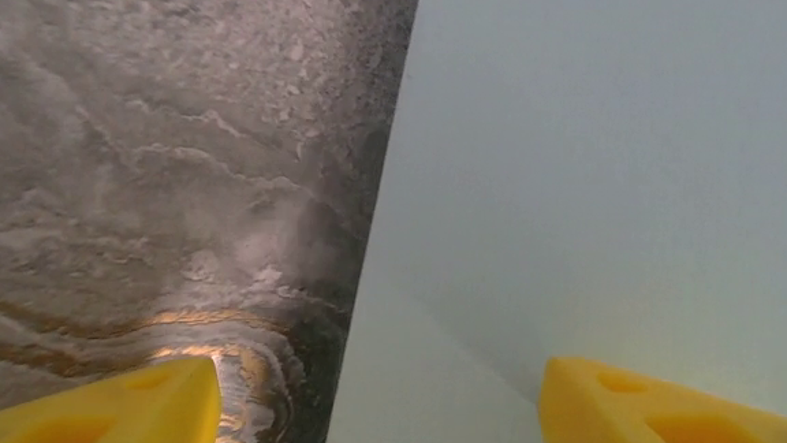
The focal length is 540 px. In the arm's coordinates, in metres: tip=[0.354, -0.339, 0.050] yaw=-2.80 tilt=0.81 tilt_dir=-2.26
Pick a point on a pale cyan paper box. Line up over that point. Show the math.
Pale cyan paper box: at (592, 194)
Going straight down, the gripper lands at: (277, 336)
Error right in the image ≈ 0.047 m
Error up in the image ≈ 0.032 m
Image right, in the arm's axes = (cos(yaw), sin(yaw)) = (cos(-2.80), sin(-2.80)) = (-0.942, -0.335)
Image up, in the arm's axes = (-sin(yaw), cos(yaw)) = (0.335, -0.942)
Move = error right × image right + error up × image up = 0.047 × (-0.942, -0.335) + 0.032 × (0.335, -0.942) = (-0.034, -0.046) m
New position = tip + move = (0.354, -0.339) + (-0.034, -0.046) = (0.320, -0.385) m
Length of the move = √((-0.034)² + (-0.046)²) = 0.057 m
Lined up before the move (within 0.02 m)? 0.057 ≥ 0.02, so no
